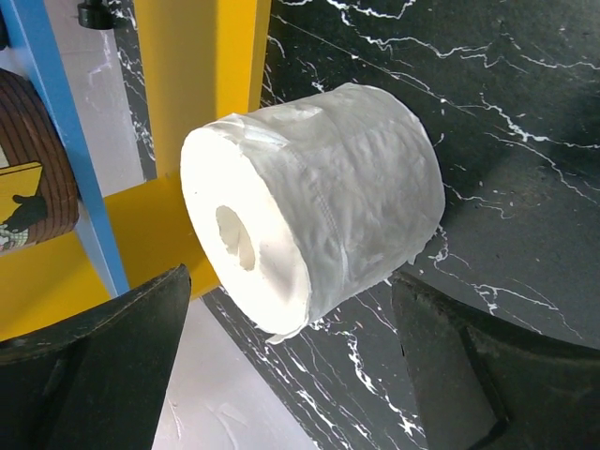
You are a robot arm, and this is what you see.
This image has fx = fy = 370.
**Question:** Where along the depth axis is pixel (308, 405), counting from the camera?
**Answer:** Roughly 47.5 centimeters.

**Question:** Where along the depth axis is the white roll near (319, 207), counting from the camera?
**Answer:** Roughly 14.7 centimeters.

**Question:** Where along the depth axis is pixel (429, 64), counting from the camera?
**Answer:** Roughly 17.5 centimeters.

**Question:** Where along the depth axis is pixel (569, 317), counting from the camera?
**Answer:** Roughly 17.2 centimeters.

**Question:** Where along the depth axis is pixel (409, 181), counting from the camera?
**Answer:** Roughly 17.5 centimeters.

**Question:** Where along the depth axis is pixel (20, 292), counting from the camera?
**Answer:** Roughly 38.8 centimeters.

